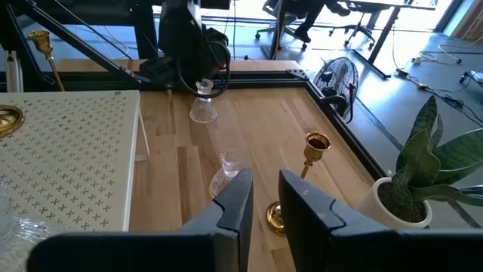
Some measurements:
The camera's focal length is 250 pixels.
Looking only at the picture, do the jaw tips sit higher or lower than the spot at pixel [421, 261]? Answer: higher
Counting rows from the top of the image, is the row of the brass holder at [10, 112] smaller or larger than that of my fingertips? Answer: smaller
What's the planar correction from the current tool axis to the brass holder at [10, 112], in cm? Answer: 31.9cm to the left and 2.6cm down
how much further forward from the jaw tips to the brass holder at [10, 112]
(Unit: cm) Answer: 21.1cm
